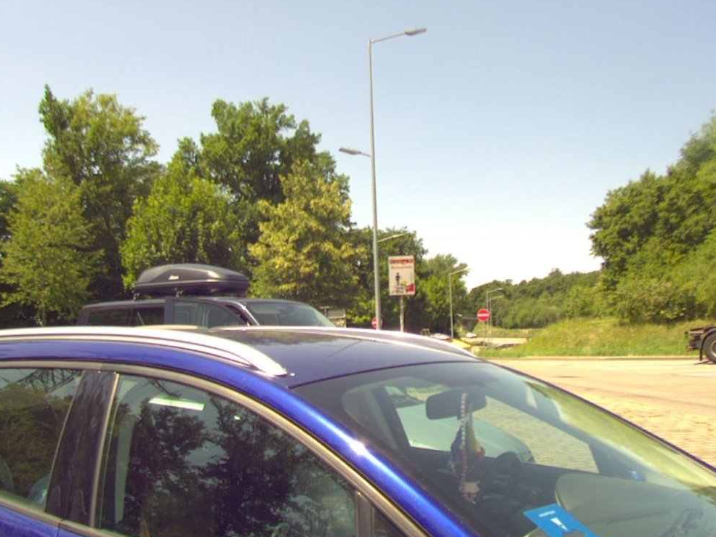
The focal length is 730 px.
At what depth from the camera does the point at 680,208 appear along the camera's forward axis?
1904 inches

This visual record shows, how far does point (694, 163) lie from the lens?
176ft

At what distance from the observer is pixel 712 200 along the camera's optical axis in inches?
1977

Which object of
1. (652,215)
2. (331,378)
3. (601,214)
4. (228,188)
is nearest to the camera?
(331,378)

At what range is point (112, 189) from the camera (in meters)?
45.5

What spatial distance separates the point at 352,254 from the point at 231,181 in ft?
156

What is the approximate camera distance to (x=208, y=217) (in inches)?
1385

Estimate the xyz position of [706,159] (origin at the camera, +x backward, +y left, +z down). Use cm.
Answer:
(-5301, -2309, -699)

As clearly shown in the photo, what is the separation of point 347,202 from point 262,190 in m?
48.3

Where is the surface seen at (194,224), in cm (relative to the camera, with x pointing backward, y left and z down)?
(-3552, 817, -216)

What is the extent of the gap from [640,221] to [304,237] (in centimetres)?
3033

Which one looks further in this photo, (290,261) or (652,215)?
(652,215)

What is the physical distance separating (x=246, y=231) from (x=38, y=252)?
38122 millimetres

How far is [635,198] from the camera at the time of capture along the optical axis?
50.1 m

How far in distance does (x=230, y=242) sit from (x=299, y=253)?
11.3 metres

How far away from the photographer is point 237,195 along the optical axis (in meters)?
72.7

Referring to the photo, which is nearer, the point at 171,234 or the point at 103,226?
the point at 171,234

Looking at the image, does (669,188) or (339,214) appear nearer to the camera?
(339,214)

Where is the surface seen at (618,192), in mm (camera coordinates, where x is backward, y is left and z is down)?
(-53341, -17671, -4952)

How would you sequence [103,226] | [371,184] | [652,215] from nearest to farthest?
[371,184] → [103,226] → [652,215]

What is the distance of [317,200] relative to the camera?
2464 centimetres

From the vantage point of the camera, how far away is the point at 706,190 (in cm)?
5114

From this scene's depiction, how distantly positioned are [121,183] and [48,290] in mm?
19624
